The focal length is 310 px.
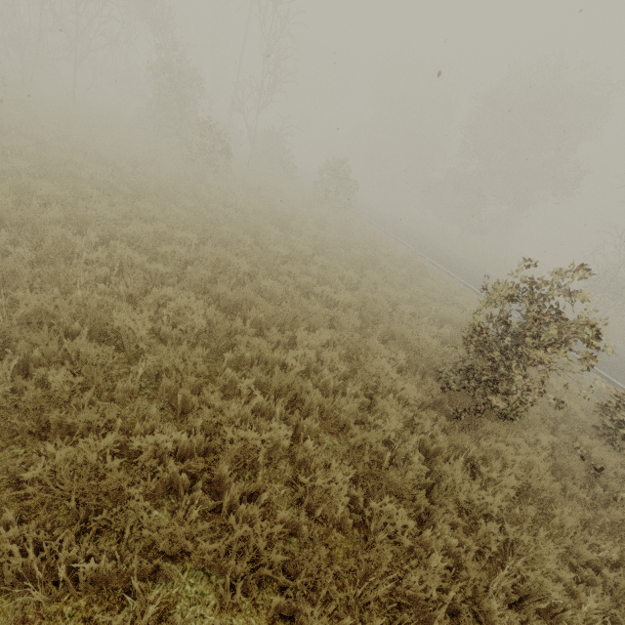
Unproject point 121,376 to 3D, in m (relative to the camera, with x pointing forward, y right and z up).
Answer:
(4.27, -2.61, -0.87)

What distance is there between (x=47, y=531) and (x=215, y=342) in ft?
10.0

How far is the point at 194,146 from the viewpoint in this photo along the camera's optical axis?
16.1 m

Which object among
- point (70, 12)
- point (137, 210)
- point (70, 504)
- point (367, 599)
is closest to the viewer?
point (70, 504)

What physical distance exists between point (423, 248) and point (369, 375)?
16.8 metres

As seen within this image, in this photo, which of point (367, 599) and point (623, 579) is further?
point (623, 579)

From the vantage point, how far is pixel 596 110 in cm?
2678

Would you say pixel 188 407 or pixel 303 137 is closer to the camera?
pixel 188 407

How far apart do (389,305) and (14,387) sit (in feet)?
27.2

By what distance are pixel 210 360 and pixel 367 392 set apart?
2.73 meters

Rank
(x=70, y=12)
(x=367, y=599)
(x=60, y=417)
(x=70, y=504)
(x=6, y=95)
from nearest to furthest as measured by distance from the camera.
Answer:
(x=70, y=504) → (x=367, y=599) → (x=60, y=417) → (x=6, y=95) → (x=70, y=12)

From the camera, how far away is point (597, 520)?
4.73 m

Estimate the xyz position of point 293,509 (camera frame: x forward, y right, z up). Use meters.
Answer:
(3.56, -0.22, -2.24)

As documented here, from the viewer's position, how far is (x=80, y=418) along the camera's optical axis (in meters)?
3.16

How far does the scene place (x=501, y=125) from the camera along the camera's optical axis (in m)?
27.2

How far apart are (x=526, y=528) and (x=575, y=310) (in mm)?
21298

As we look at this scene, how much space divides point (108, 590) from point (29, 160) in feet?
37.4

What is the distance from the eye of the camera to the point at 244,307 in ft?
20.2

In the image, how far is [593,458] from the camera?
5.89m

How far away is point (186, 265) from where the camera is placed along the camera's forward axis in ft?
24.5

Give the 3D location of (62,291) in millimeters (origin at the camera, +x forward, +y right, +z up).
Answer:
(4961, -3961, 333)

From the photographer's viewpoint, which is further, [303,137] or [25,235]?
[303,137]
